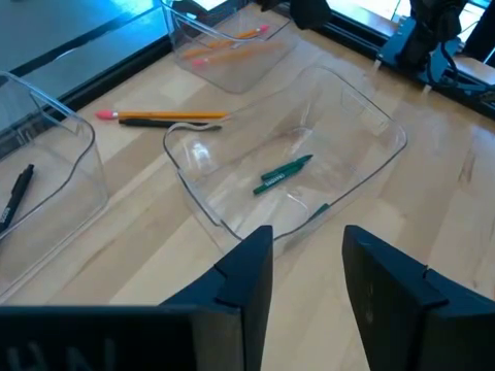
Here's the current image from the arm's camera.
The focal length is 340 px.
Along the approach direction, how far must the gripper still advance to reach the black pen at 23,180? I need it in cm. approx. 28.5 cm
Relative to the gripper, how far over to the left or right is the black pen at 23,180? I need it in cm. 32.2 cm left
